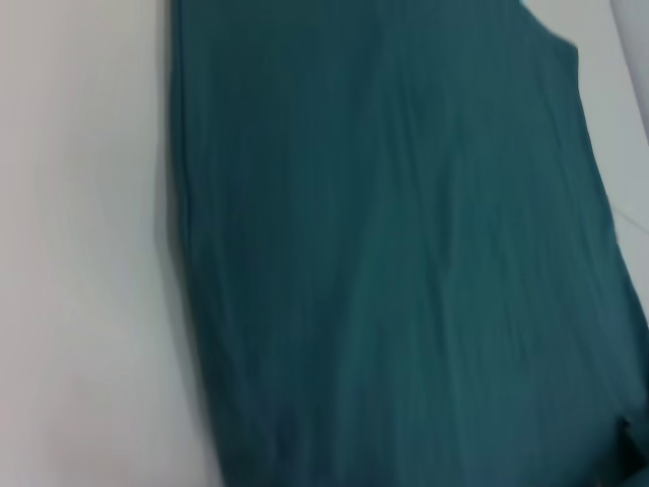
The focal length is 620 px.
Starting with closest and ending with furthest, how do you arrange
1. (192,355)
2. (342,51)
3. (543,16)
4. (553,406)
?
1. (192,355)
2. (342,51)
3. (553,406)
4. (543,16)

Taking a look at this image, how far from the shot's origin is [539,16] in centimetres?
67.1

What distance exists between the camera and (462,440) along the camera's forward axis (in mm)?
336

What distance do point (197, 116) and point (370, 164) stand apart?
11.8 centimetres

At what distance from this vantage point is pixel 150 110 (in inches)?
9.94

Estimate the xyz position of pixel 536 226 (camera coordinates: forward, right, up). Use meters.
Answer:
(0.499, 0.175, 0.017)

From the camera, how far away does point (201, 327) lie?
23.7 cm

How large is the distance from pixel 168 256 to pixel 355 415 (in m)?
0.11

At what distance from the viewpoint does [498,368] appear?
1.270 feet

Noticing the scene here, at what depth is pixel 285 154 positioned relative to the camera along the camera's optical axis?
0.30 metres

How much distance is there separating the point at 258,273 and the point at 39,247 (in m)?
0.09

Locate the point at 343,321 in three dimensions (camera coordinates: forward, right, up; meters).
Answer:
(0.287, 0.012, -0.034)

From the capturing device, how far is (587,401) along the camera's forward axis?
1.539 feet

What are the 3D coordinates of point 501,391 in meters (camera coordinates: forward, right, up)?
(0.382, 0.112, -0.088)

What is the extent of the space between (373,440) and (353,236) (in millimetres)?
100

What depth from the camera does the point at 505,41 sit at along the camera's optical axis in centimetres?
56.8

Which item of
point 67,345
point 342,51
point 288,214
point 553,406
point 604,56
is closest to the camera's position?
point 67,345

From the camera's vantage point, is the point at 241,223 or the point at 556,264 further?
the point at 556,264

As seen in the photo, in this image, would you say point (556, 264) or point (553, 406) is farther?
point (556, 264)

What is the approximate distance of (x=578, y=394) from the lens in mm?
461

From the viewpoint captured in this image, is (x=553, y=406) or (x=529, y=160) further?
(x=529, y=160)

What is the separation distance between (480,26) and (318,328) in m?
0.37

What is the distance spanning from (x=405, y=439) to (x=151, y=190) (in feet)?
0.55
